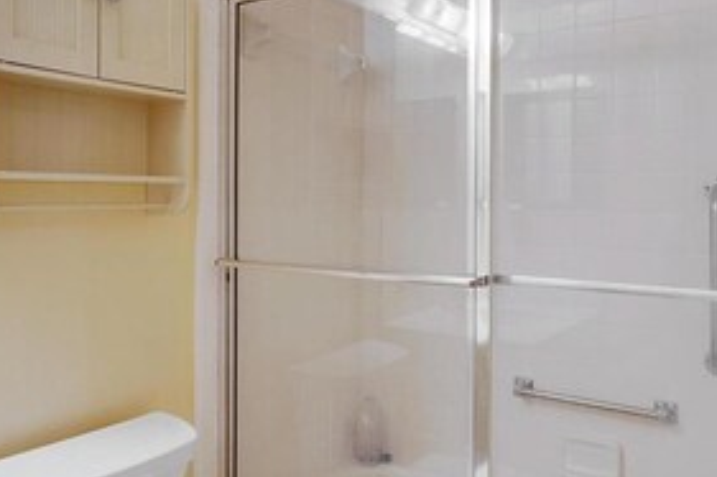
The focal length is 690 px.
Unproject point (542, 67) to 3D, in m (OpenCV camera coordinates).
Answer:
(0.55, -0.51, 2.04)

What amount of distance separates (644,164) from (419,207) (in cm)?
65

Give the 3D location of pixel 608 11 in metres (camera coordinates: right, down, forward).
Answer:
(0.72, -0.66, 1.96)

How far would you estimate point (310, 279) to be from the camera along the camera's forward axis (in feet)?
6.61

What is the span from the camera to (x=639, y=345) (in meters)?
2.01

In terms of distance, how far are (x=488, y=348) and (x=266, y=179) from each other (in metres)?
0.80

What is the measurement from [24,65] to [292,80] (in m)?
0.83

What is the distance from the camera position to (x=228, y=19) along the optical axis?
6.31ft

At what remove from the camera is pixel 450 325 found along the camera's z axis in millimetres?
2024

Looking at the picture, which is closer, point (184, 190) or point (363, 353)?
point (184, 190)

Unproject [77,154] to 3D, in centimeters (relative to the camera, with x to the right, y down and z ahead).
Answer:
(-67, -20, 162)

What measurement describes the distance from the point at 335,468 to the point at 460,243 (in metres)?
0.80

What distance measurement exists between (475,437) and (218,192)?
95 cm

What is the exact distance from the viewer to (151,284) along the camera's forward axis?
180cm

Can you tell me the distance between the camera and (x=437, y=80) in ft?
6.55

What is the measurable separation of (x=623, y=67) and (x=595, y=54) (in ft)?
0.29

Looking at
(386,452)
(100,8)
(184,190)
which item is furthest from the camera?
(386,452)

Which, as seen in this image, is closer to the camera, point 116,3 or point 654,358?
point 116,3

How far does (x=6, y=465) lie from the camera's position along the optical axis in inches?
54.5

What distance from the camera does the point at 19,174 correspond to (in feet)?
4.35

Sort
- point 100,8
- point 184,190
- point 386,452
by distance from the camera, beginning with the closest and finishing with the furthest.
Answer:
1. point 100,8
2. point 184,190
3. point 386,452

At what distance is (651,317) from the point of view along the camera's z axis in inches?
77.9
